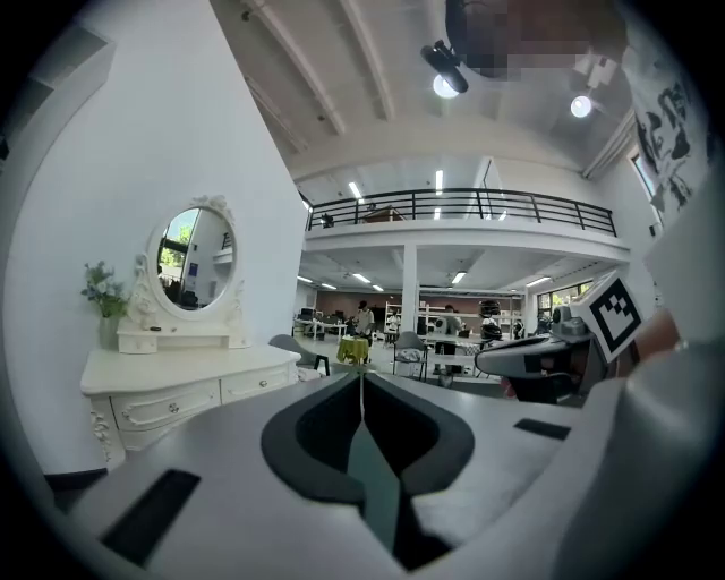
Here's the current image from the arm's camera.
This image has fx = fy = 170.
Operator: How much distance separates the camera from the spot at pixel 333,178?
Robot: Around 4369 millimeters
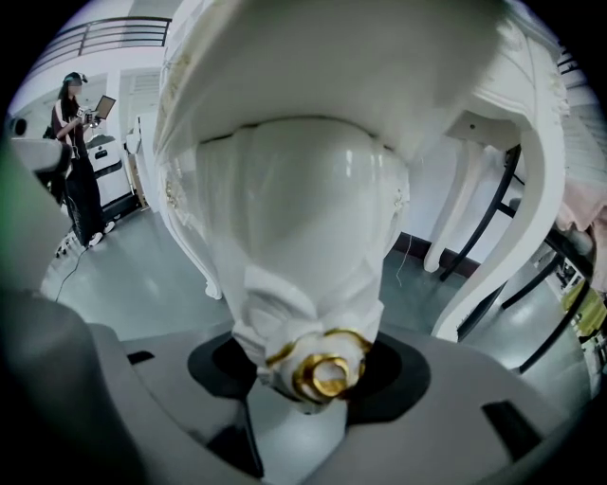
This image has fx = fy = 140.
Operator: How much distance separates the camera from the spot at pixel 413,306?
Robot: Around 451 millimeters
